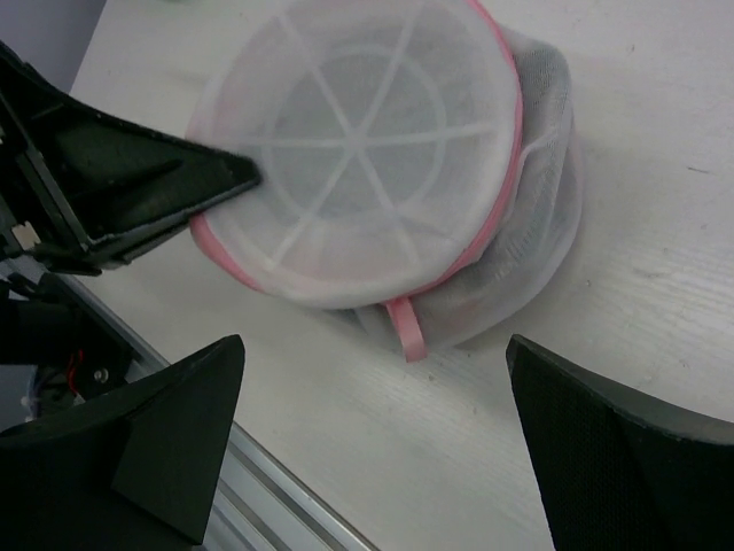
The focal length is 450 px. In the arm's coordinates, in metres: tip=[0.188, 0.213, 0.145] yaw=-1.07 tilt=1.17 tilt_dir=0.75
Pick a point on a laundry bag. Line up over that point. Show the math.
Laundry bag: pixel (404, 125)
Spot straight below the gripper: (490, 357)
Error right in the image ≈ -0.004 m
Error up in the image ≈ 0.098 m
Image right, in the arm's axes = (cos(yaw), sin(yaw)) = (cos(-1.07), sin(-1.07)) = (0.480, -0.877)
Image up, in the arm's axes = (-sin(yaw), cos(yaw)) = (0.877, 0.480)
Move = error right × image right + error up × image up = -0.004 × (0.480, -0.877) + 0.098 × (0.877, 0.480) = (0.084, 0.051) m
Goal = tip + move = (0.188, 0.213) + (0.084, 0.051) = (0.272, 0.264) m
Length of the move = √(0.084² + 0.051²) = 0.098 m
Lined up already (within 0.02 m)? 0.098 ≥ 0.02, so no
